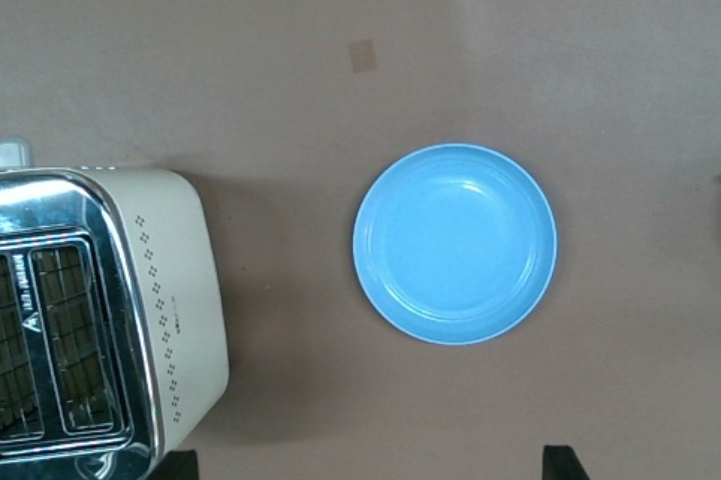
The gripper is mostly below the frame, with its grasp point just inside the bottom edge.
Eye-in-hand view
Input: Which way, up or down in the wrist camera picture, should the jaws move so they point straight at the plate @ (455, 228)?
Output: Up
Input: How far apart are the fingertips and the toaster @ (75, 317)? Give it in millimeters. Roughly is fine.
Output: About 367 mm
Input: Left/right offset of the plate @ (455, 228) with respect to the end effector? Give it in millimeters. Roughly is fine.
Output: 53 mm right
